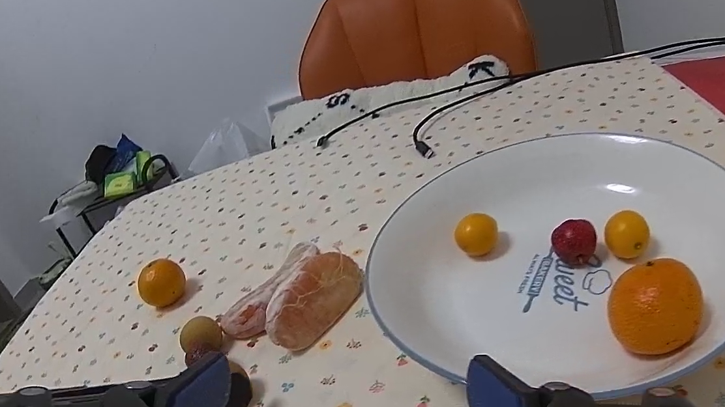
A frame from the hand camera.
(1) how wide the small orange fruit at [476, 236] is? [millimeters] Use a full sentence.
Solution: Side to side, the width of the small orange fruit at [476, 236] is about 26 millimeters.
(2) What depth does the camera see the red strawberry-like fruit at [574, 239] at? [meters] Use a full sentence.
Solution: The estimated depth of the red strawberry-like fruit at [574, 239] from the camera is 0.233 meters.
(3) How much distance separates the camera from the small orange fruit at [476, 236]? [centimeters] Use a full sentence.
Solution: Along the camera's viewing axis, the small orange fruit at [476, 236] is 26.9 centimeters out.
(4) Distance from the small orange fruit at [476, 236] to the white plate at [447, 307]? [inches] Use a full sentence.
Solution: The Euclidean distance from the white plate at [447, 307] to the small orange fruit at [476, 236] measures 1.8 inches.
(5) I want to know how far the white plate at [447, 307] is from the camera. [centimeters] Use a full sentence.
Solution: Relative to the camera, the white plate at [447, 307] sits at a depth of 25.2 centimeters.
